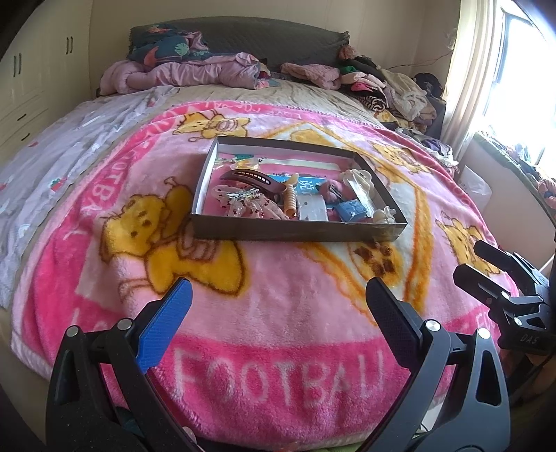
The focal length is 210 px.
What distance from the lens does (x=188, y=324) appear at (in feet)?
0.584

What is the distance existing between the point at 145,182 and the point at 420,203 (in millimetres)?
553

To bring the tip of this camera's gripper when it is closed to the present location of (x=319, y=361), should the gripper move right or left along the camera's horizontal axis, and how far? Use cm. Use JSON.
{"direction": "right", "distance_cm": 4.2}

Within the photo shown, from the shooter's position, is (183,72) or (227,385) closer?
(227,385)

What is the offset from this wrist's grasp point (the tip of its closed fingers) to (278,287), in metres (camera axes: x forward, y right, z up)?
(0.097, 0.001, -0.037)

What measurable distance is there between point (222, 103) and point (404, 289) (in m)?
0.727

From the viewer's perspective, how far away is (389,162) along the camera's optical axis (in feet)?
1.715

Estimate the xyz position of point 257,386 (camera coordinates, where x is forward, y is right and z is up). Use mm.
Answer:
(153, -18, -150)

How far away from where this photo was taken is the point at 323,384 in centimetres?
16.1

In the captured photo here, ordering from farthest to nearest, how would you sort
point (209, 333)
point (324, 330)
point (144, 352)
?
point (324, 330) → point (209, 333) → point (144, 352)

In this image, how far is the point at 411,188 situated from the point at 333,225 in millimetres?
328

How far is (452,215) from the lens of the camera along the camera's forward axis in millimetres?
404

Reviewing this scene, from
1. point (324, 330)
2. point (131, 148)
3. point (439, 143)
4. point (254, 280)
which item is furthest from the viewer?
point (439, 143)

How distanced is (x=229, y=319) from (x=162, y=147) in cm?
39.5

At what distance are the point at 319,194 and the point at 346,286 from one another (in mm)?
153

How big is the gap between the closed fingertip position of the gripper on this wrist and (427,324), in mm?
91

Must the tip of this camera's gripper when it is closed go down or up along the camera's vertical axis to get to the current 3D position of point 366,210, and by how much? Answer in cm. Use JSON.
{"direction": "up", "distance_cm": 5.2}

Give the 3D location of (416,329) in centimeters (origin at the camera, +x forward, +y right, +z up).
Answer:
(6.3, 5.4, -4.2)

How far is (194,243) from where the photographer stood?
246 millimetres

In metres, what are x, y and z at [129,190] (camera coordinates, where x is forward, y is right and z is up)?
(0.300, -0.252, 0.053)

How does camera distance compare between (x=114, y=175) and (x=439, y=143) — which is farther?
(x=439, y=143)

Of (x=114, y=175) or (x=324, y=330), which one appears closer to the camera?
(x=324, y=330)

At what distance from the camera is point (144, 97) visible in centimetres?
76.7

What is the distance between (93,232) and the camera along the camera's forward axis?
0.724 feet

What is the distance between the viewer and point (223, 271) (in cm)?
22.9

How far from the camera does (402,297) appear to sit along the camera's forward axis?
0.787 feet
